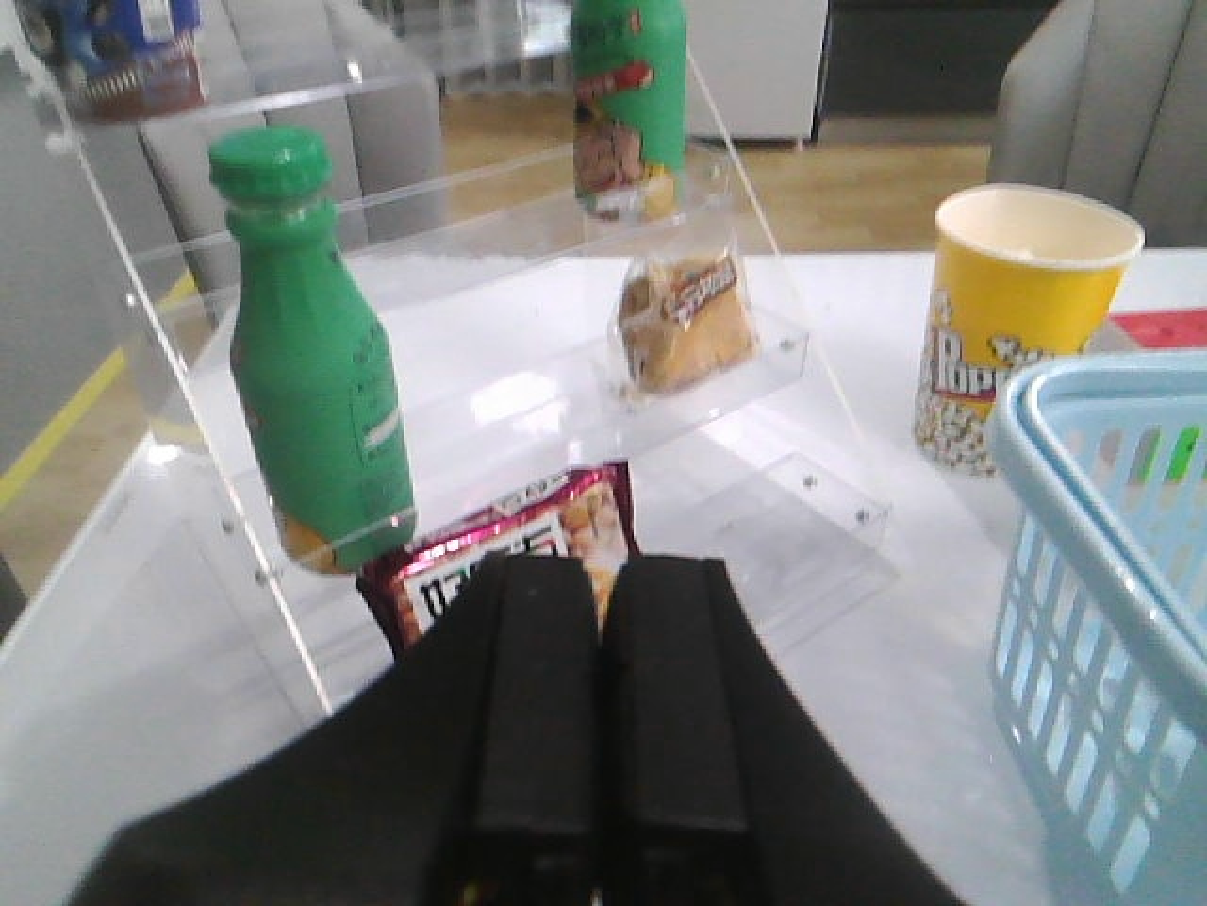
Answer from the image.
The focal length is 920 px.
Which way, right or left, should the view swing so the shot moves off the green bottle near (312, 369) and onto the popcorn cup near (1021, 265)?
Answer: right
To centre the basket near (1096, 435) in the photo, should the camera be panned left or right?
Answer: right
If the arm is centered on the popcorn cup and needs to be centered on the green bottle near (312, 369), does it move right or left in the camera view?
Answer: left
